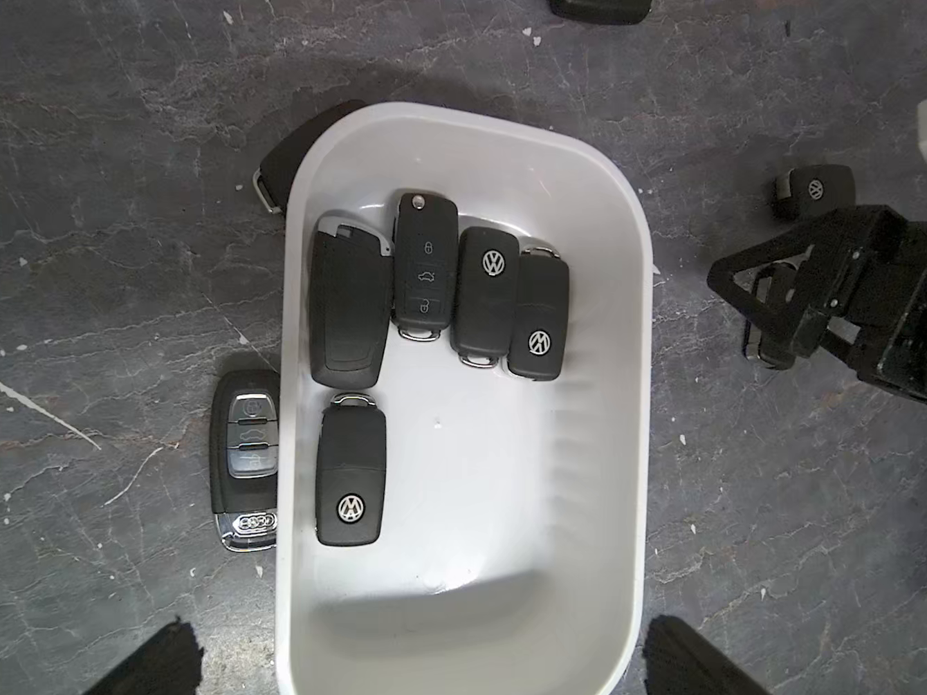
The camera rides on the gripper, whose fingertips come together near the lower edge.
### Tell me the sideways distance I'd have to cover to line up with the silver-buttoned key at x=242, y=460.
Left: 8.2 cm.

### How far ahead along the tool axis is the silver-buttoned key at x=242, y=460 from the TCP?
11.5 cm.

### How far ahead of the fingertips, along the gripper's axis, is the storage box at x=593, y=460?
14.0 cm.

